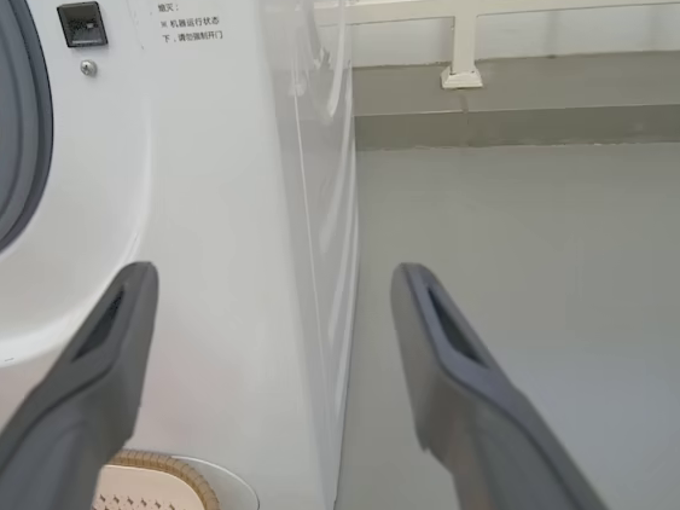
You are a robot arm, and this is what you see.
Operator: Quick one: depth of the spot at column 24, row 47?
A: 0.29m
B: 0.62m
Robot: A
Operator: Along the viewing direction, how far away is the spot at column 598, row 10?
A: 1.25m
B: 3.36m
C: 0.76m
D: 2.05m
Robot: A
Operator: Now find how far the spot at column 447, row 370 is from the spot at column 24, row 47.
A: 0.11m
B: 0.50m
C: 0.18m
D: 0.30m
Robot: D
